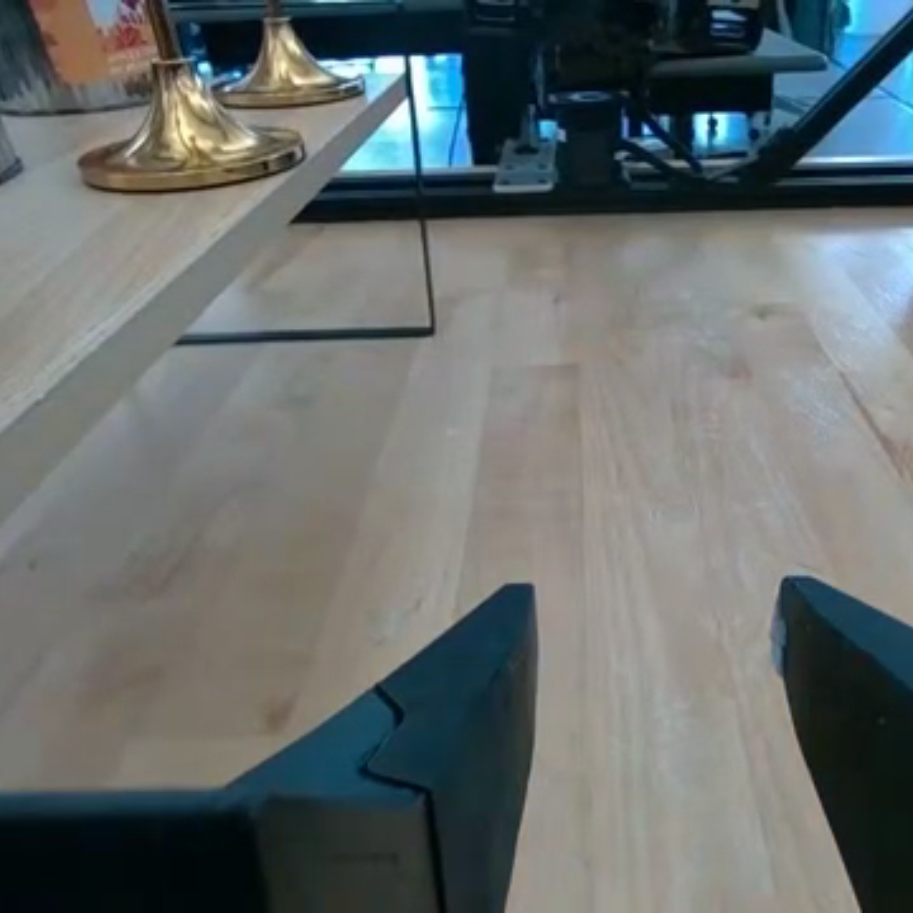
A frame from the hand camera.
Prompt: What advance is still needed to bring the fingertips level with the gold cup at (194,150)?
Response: Approx. 15.8 cm.

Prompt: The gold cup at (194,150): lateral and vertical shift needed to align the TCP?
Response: 12.2 cm left and 6.0 cm up in the end effector's frame.

